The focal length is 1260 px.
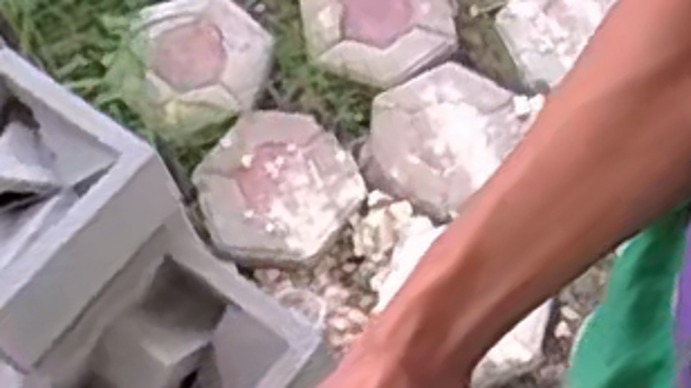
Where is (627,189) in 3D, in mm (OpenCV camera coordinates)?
(113, -2, 500)

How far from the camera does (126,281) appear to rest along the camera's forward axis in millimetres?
1192

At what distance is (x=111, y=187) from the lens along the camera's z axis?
1129 mm

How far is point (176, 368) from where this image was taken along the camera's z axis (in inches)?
46.38

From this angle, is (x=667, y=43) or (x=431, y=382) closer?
(x=667, y=43)

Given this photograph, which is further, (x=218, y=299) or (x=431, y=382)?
(x=218, y=299)

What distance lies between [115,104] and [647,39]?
47.55 inches

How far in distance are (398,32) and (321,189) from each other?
0.243 metres

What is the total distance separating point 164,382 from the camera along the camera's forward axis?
117.7 cm

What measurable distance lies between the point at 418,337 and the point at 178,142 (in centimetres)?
112.0

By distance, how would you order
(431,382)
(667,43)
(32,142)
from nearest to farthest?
1. (667,43)
2. (431,382)
3. (32,142)

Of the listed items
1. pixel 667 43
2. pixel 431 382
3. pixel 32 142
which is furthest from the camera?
pixel 32 142

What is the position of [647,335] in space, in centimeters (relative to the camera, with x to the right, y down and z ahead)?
(13.1, 6.2, 53.9)

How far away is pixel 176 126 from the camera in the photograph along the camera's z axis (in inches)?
64.01

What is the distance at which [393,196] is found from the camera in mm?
1573

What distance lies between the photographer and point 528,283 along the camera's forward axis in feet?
1.744

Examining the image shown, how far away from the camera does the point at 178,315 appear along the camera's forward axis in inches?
47.51

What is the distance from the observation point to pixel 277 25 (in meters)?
1.689

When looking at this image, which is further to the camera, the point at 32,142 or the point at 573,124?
the point at 32,142

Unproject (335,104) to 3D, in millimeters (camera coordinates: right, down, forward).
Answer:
(-12, -115, 1625)

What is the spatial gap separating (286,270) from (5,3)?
490 mm

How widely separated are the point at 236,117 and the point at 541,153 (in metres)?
1.150

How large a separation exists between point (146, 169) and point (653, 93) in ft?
2.368
